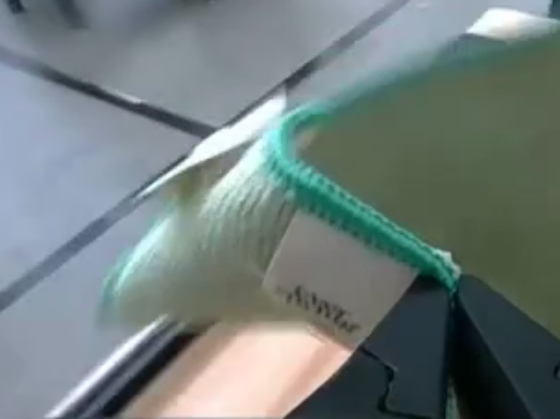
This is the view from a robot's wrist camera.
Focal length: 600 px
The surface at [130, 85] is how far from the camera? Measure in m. Approximately 2.653 metres
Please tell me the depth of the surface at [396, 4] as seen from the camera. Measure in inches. Approximately 106.0 inches
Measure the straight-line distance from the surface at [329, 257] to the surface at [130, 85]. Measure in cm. Approximately 267.2 centimetres
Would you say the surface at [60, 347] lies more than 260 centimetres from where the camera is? No
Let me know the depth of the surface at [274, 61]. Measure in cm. Approximately 253.6 centimetres
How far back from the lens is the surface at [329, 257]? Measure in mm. Approximately 105 millimetres
